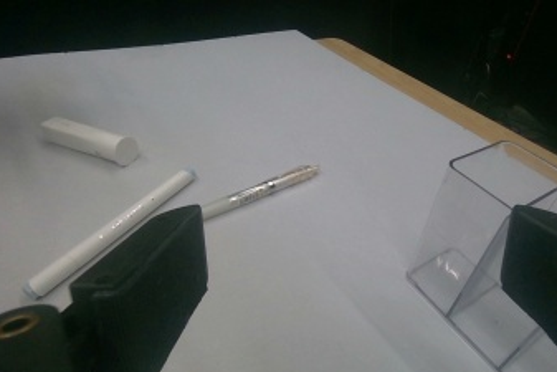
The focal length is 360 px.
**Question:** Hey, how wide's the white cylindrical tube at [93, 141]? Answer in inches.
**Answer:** 0.9

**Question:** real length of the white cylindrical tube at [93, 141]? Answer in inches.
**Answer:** 3.6

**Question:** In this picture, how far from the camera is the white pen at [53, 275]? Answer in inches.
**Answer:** 8.8

